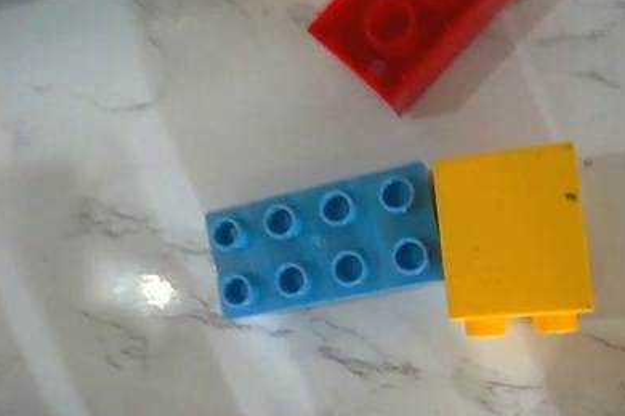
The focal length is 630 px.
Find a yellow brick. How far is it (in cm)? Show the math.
Position in the image: (512, 215)
Opposite edges: (503, 152), (522, 315)
Size in the image = √((522 - 503)² + (315 - 152)²) = 164 px
Physical size ≈ 3.7 cm
Distance from the camera = focal length · physical size / size in the image = 630 · 3.7 / 164 = 14.2 cm
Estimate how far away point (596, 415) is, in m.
0.165
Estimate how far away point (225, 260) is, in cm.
17.8
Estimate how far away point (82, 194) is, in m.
0.216
